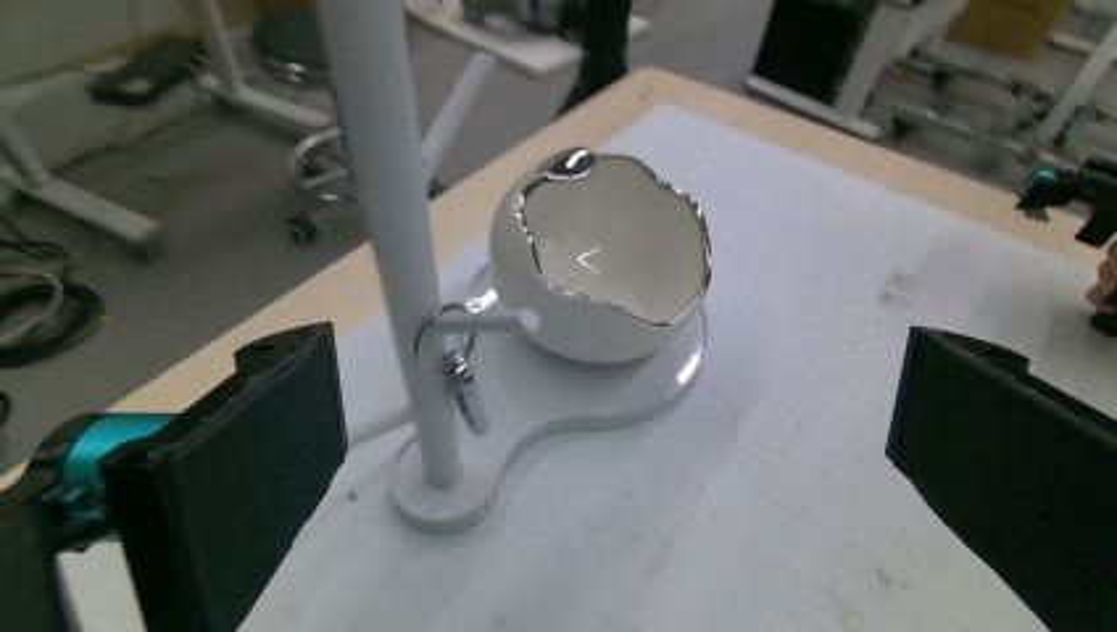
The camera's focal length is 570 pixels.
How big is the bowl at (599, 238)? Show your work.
Physical span ≈ 12.2 cm
Edge pixels: (507, 193), (686, 322)
Apparent span = √((686 - 507)² + (322 - 193)²) = 221 px
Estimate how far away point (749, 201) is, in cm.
51.6
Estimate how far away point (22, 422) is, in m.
1.01
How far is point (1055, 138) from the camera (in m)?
1.79
